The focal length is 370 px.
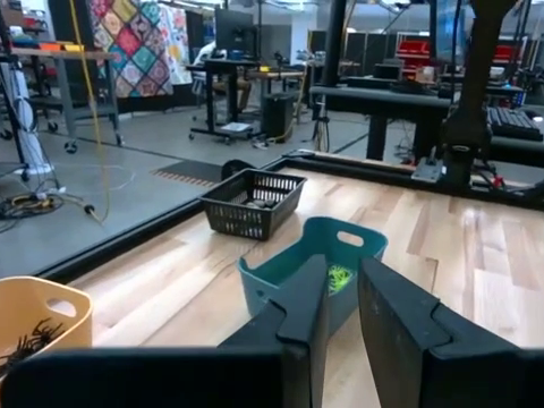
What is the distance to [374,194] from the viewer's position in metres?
0.679

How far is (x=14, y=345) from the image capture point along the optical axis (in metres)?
0.314

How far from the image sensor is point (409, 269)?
436mm

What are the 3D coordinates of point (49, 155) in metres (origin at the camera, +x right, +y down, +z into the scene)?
(-2.185, -0.474, 3.850)

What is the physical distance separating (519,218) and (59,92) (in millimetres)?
4879

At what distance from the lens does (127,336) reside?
1.103 ft

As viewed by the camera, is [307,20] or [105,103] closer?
[105,103]

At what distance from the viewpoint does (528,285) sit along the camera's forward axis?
1.319 feet

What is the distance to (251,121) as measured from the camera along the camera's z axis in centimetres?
496.4

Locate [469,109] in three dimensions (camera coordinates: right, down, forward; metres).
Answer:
(0.347, -0.167, 0.612)

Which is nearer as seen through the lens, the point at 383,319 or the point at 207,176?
the point at 383,319

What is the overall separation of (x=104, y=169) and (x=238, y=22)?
2.174 meters

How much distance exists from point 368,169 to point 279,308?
0.743 meters

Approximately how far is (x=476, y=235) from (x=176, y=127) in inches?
202.25

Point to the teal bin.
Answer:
[273,281]

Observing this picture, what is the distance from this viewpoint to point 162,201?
9.396 ft

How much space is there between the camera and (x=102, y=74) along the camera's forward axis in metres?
4.663

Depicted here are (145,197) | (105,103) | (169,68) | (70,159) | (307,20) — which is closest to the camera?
(145,197)
